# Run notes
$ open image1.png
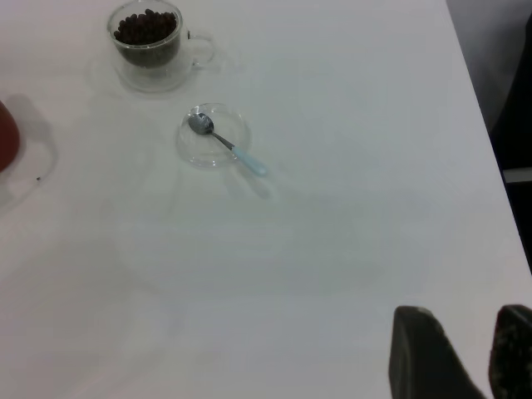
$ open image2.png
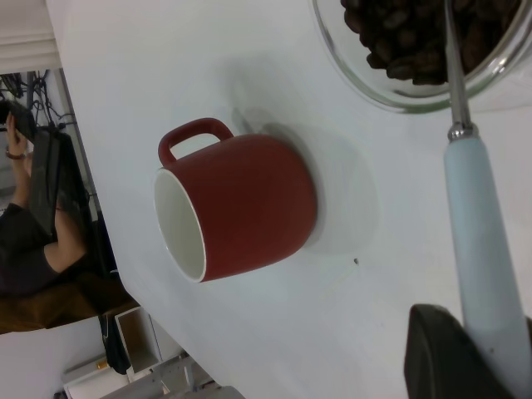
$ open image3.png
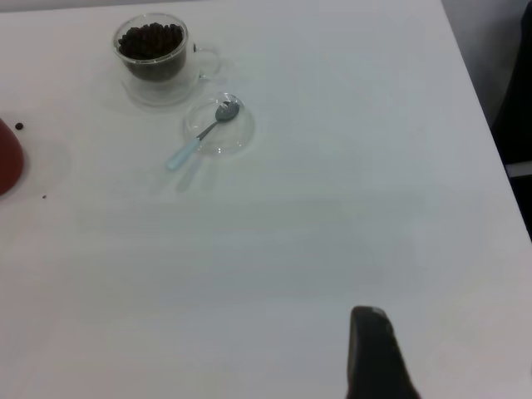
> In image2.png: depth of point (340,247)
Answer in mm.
338
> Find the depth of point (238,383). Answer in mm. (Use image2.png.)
585
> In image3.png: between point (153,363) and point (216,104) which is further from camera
point (216,104)
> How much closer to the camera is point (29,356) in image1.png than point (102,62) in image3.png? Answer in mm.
207
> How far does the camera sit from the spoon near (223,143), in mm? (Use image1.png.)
578
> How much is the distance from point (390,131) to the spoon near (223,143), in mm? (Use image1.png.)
194
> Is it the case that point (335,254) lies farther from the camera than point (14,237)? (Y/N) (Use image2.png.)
N
